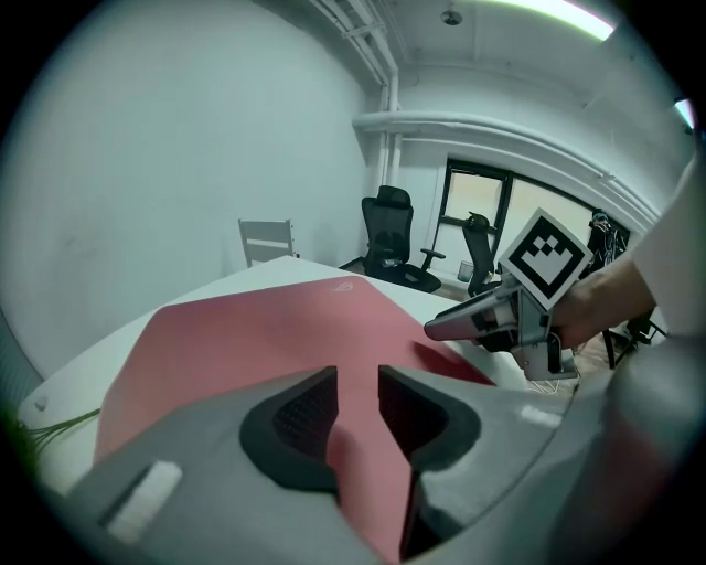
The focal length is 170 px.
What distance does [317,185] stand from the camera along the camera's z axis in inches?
55.65

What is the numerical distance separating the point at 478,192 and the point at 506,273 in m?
2.583

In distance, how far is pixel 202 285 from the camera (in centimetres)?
80.6

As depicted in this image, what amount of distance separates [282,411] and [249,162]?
1300 mm

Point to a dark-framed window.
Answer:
(466, 194)

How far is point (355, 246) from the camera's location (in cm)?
243.0

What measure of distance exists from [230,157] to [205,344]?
3.685 ft

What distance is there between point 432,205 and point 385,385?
7.919 feet

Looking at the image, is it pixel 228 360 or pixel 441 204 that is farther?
pixel 441 204

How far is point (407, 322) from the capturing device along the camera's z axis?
9.92 inches

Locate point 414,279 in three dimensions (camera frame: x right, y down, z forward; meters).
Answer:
(0.441, -0.030, 1.197)

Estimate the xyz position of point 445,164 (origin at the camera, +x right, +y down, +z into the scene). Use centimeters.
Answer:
(114.9, -151.3, 170.9)

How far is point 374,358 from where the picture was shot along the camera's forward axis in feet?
0.619

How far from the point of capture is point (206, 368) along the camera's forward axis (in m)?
0.140

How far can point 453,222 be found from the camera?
6.824 feet

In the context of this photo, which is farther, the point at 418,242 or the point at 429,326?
the point at 418,242

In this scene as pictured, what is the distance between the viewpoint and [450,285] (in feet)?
7.343

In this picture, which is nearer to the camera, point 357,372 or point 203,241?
point 357,372
